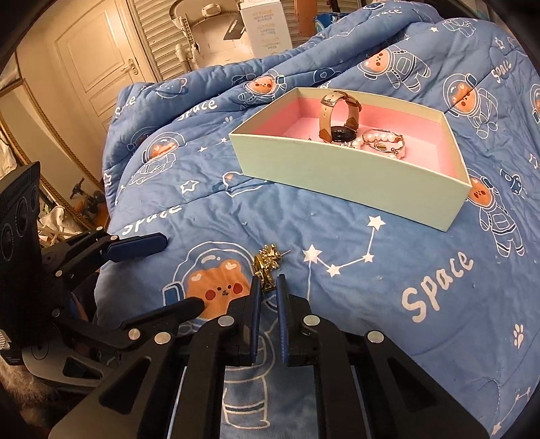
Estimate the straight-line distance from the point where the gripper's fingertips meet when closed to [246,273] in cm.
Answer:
1.9

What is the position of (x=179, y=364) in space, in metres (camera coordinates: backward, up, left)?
(-0.062, -0.054, 0.035)

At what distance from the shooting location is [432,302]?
3.67 inches

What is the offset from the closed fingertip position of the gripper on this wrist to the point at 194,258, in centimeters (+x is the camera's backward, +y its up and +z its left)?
(-1.9, 1.3, 5.8)

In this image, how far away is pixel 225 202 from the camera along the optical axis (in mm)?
182

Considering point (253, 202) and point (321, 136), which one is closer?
point (253, 202)

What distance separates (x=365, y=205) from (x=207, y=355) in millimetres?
145

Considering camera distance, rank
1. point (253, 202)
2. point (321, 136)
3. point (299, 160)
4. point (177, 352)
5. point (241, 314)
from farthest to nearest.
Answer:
point (321, 136) → point (253, 202) → point (299, 160) → point (241, 314) → point (177, 352)

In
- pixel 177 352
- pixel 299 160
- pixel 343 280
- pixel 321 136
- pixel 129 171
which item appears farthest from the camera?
pixel 129 171

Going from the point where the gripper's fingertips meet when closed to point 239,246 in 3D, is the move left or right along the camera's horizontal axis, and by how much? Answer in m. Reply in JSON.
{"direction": "left", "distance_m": 0.023}

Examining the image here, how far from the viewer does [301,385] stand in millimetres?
85

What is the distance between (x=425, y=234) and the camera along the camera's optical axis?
12.2 centimetres

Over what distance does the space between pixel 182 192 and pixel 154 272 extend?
0.303ft

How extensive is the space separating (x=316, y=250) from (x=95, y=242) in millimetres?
180

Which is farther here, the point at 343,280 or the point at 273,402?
the point at 343,280

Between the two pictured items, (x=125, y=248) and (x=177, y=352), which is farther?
(x=125, y=248)

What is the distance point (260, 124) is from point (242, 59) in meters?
1.086

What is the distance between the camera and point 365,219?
142 mm

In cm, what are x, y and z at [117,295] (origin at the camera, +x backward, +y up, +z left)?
(-13.3, -5.7, 12.9)

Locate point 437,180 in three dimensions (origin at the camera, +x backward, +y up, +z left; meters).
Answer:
(-0.096, 0.030, -0.106)

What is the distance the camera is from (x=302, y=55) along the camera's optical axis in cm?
24.8

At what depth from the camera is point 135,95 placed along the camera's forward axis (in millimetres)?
257

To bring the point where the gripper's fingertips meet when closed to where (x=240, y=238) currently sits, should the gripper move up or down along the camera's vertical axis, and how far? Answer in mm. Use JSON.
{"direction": "up", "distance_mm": 28}

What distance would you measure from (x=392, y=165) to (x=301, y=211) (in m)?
0.077

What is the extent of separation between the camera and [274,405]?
0.260 feet

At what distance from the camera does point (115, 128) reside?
277mm

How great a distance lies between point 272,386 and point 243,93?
0.362 metres
